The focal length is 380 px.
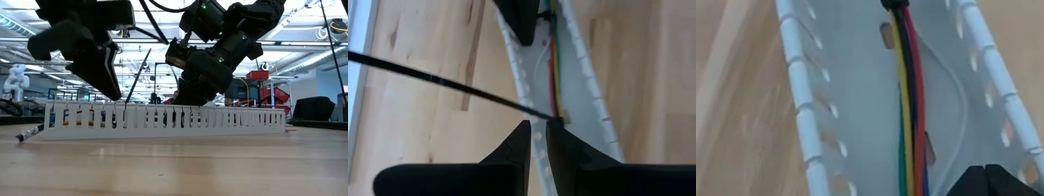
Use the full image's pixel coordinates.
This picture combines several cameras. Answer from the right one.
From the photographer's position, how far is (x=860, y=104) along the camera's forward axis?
6.02 inches

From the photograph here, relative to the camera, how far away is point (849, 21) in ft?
0.551

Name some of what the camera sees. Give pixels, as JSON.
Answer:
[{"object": "white slotted channel", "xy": [796, 40]}, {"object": "cables", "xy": [910, 121]}]

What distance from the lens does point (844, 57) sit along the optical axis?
0.530 ft

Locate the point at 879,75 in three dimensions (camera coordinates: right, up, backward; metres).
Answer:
(0.005, 0.009, -0.157)

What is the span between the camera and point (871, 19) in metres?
0.167

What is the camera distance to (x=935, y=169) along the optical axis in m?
0.139

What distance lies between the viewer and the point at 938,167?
139 millimetres

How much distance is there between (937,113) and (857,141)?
3.2 cm

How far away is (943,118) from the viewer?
145mm

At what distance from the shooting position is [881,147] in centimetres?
14.5

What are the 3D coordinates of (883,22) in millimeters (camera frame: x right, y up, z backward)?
(6, 32, -166)
